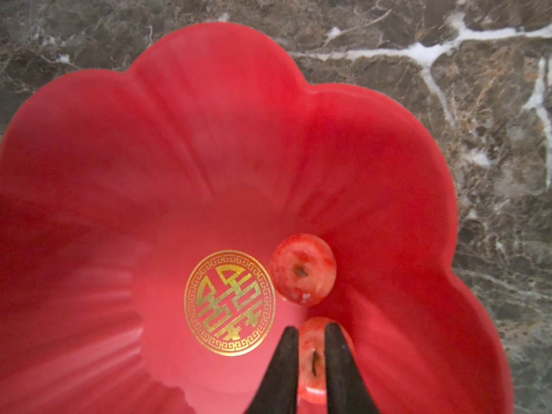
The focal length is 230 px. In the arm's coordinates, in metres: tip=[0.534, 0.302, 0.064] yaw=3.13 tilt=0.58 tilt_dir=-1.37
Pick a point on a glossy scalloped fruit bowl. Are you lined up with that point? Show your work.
Glossy scalloped fruit bowl: pixel (196, 125)
Where the gripper would land: (319, 317)
Error right in the picture ≈ -0.069 m
Error up in the picture ≈ 0.096 m
Picture right, in the arm's axes = (cos(yaw), sin(yaw)) = (cos(3.13), sin(3.13)) = (-1.000, 0.012)
Picture up, in the arm's axes = (-sin(yaw), cos(yaw)) = (-0.012, -1.000)
Move = error right × picture right + error up × picture up = -0.069 × (-1.000, 0.012) + 0.096 × (-0.012, -1.000) = (0.068, -0.097) m
New position = tip + move = (0.534, 0.302) + (0.068, -0.097) = (0.602, 0.205) m
Length of the move = √(0.068² + (-0.097)²) = 0.118 m
Lined up (within 0.02 m)? 0.118 ≥ 0.02, so no
